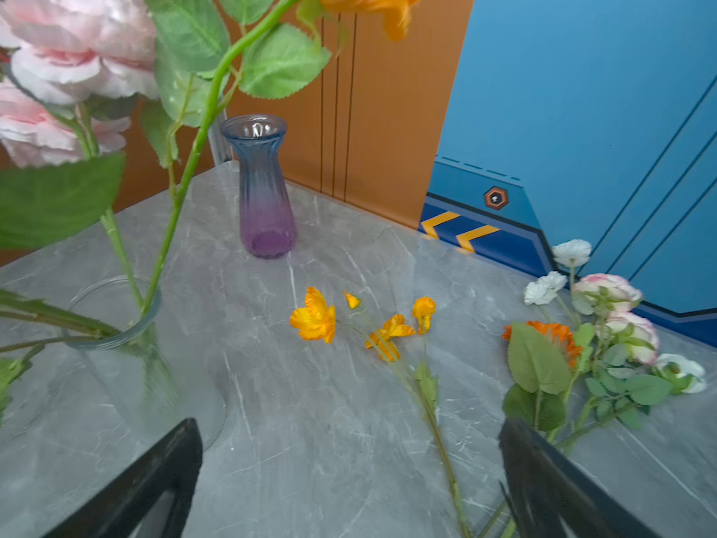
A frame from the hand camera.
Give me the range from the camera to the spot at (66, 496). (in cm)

30.5

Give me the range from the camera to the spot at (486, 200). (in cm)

60.5

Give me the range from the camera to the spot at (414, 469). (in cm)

35.3

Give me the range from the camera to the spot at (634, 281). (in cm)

55.8

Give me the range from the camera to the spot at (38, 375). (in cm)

38.3

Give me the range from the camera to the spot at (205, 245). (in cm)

58.5

